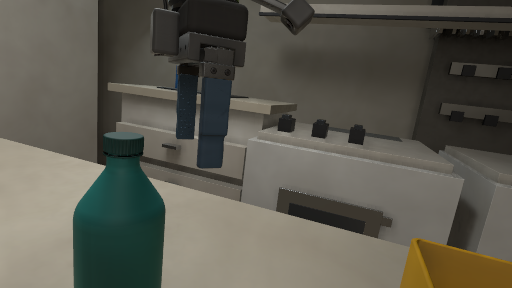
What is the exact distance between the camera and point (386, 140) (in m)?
1.607

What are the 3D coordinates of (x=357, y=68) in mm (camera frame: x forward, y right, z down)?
(2230, 817, -608)

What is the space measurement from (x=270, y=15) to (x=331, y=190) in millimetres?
1215

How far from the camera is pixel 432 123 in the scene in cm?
197.4

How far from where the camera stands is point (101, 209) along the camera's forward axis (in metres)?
0.233

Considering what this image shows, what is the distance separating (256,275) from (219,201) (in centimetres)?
27.1

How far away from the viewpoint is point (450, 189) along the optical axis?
1079 millimetres

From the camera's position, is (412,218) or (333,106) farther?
(333,106)

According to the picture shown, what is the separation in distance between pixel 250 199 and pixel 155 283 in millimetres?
1129

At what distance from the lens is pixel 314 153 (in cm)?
124.4

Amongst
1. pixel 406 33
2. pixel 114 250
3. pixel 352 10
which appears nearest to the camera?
pixel 114 250

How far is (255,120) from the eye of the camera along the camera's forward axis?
1533 millimetres

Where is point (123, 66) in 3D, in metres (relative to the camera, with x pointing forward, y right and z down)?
(3.047, -1.457, -0.852)

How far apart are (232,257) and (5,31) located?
2.165 metres

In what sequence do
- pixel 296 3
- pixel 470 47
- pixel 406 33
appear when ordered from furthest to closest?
pixel 406 33
pixel 470 47
pixel 296 3

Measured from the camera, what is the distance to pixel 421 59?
206.9 centimetres

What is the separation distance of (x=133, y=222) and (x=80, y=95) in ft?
8.061

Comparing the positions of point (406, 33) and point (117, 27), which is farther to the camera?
point (117, 27)

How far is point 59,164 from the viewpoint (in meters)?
0.787

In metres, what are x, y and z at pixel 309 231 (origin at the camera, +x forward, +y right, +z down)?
(0.574, 0.111, 0.181)

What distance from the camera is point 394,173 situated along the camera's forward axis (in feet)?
3.743

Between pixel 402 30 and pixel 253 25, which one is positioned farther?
pixel 253 25

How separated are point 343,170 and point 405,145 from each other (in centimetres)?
52.2
